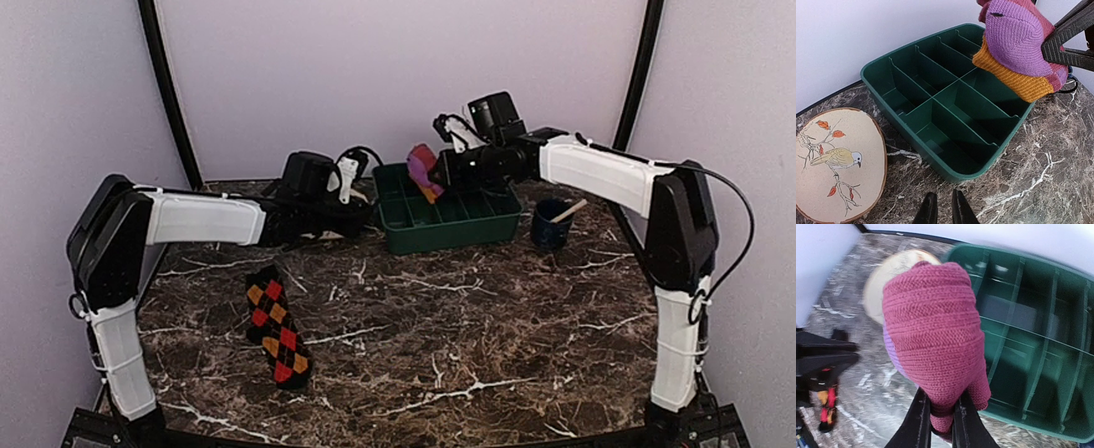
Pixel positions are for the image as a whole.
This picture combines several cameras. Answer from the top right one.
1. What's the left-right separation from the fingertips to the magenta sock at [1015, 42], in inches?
Maybe 1.8 inches to the right.
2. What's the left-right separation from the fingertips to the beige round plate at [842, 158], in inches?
Maybe 6.3 inches to the left.
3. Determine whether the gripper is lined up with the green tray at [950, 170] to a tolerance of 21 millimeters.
Nope.
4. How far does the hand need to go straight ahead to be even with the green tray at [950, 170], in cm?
About 5.5 centimeters along the axis.
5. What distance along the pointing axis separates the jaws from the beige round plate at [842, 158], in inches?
I'd say 4.2 inches.
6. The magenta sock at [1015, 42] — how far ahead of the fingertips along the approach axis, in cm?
4.0 centimeters along the approach axis.
